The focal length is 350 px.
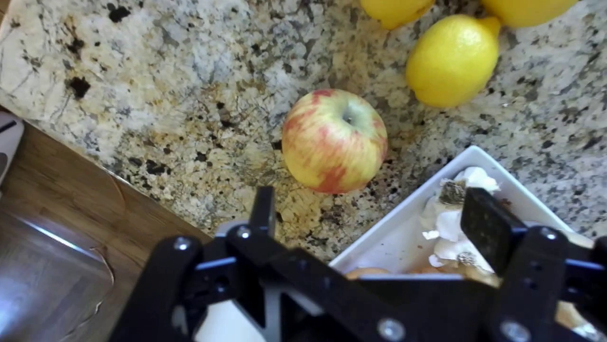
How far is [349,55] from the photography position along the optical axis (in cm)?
28.7

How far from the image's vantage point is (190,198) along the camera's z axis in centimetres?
36.8

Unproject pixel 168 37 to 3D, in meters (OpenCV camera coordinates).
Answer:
(-0.112, -0.109, 0.283)

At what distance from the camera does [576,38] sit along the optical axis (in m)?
0.275

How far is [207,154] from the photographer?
339mm

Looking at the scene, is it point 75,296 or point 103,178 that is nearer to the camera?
point 103,178

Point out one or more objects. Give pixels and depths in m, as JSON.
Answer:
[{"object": "white tray", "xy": [408, 209], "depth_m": 0.336}, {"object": "apple", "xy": [335, 141], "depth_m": 0.233}]

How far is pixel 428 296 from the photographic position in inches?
3.52

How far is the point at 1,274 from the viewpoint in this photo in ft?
5.983

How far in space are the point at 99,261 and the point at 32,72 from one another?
1771 millimetres

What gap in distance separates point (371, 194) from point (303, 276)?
0.918 ft

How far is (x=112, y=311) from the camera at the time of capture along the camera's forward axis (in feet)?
6.485

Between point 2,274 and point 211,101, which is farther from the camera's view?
point 2,274

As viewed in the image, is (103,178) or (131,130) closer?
(131,130)

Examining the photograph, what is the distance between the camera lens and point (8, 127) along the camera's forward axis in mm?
1284

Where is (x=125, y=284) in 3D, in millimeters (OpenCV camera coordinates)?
(-962, 600, 1860)

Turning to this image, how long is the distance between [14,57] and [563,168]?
506 millimetres

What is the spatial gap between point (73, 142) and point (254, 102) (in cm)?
18.4
